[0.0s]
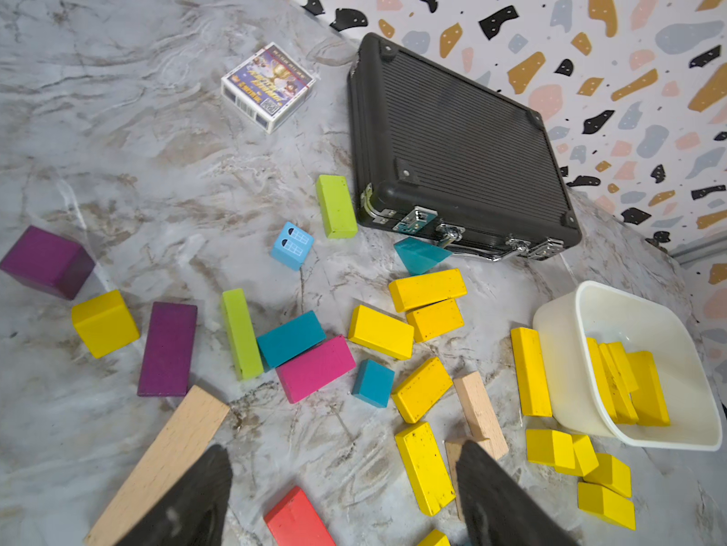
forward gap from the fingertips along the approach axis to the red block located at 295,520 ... 5 centimeters.
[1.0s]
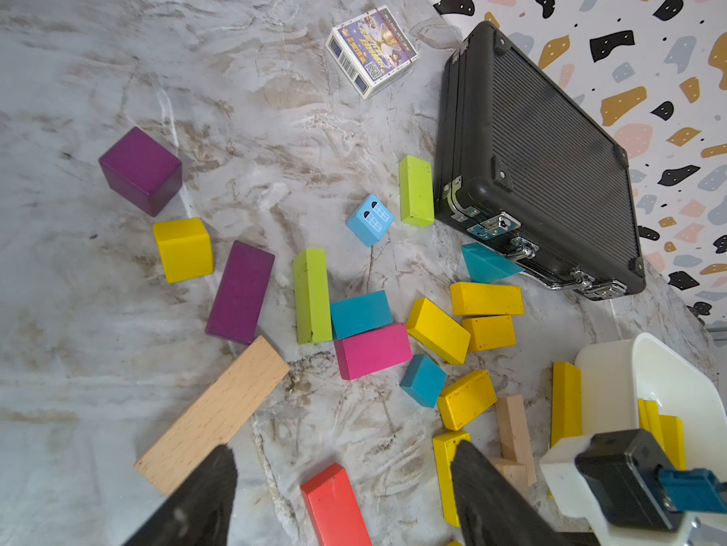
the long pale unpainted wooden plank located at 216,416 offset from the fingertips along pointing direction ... 6 centimeters.
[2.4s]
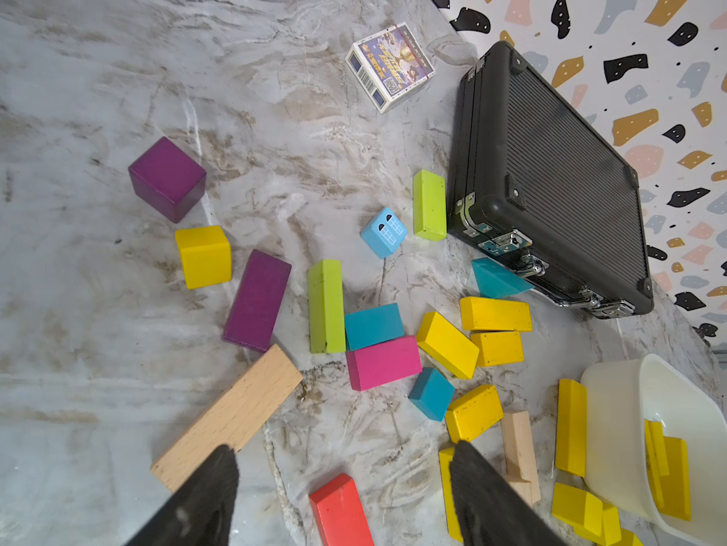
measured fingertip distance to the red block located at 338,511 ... 13 centimeters.
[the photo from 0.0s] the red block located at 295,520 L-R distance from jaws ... 3 centimeters to the left.
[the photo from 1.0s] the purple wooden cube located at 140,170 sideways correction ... 11 centimeters to the left.
